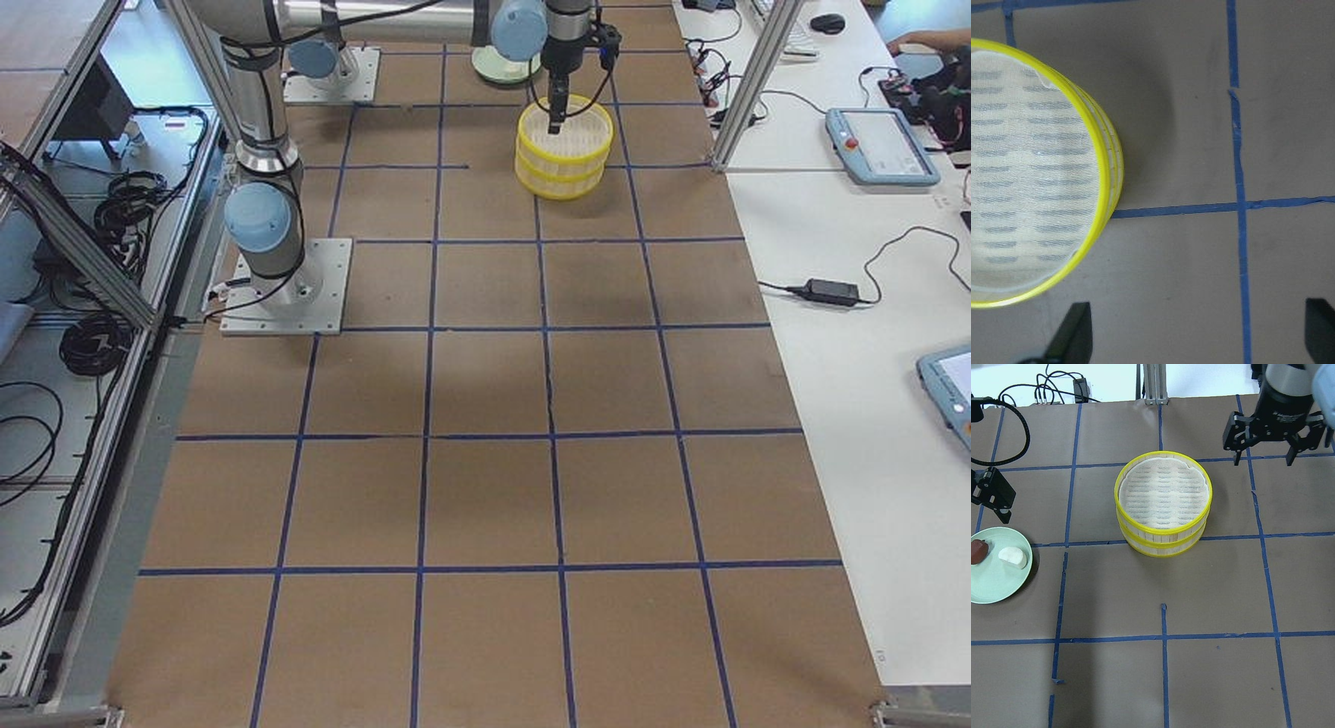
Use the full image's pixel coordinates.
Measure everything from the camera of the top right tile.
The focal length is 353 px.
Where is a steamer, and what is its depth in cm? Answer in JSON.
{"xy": [1002, 175], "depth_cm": 32.2}
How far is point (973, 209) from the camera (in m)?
0.326
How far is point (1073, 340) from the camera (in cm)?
11.9
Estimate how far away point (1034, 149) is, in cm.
31.8
